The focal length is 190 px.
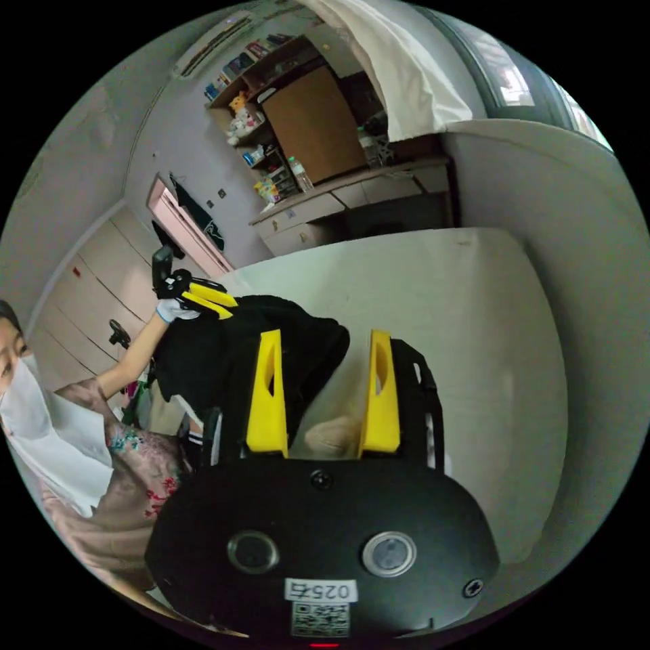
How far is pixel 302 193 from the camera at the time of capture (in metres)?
1.077

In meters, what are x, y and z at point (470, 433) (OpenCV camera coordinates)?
(0.122, 0.087, 0.120)

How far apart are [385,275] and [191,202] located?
2659mm

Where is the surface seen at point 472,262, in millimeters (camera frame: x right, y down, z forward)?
(212, -100, 219)

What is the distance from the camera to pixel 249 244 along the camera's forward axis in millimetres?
2124

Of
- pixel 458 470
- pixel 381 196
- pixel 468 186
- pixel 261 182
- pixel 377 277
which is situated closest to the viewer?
pixel 458 470

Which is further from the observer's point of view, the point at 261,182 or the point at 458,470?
the point at 261,182

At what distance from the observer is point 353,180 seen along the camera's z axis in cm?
81.3

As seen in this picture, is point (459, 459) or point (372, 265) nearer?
point (459, 459)

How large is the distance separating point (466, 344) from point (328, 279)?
0.809 ft

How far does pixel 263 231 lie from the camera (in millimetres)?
1289

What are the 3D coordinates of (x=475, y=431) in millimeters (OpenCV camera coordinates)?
(127, 86, 119)

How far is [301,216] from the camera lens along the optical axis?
43.16 inches

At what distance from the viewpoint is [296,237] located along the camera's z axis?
4.125 feet

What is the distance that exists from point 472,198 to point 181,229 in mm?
3556

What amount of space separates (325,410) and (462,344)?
162mm

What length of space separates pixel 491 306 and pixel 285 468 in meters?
0.252

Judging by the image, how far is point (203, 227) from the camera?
1.916 meters

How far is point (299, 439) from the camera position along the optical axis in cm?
18.4

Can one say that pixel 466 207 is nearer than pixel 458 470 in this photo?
No

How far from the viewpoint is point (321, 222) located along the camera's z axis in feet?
4.131

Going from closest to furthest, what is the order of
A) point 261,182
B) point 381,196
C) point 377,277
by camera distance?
1. point 377,277
2. point 381,196
3. point 261,182

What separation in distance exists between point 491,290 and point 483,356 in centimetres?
9.8
